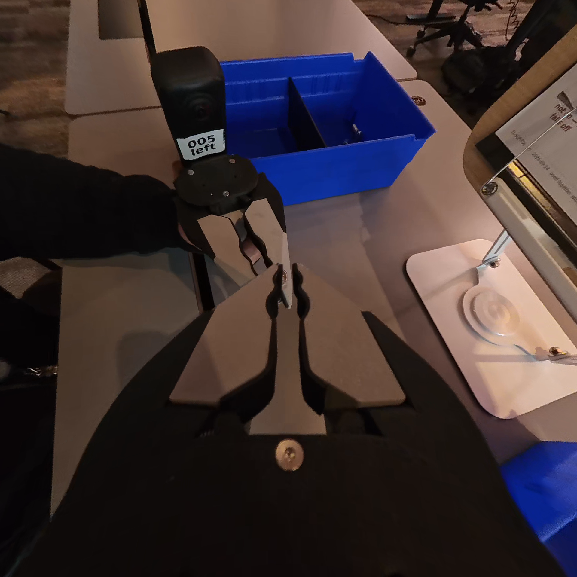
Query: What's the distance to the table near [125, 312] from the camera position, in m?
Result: 0.301 m
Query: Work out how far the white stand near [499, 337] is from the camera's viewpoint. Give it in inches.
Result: 12.3 in
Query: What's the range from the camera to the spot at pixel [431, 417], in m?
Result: 0.060 m
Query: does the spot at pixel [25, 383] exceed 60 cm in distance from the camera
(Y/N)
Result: N
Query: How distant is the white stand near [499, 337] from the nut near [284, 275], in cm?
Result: 34.1 cm
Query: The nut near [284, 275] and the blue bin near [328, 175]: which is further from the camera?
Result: the blue bin
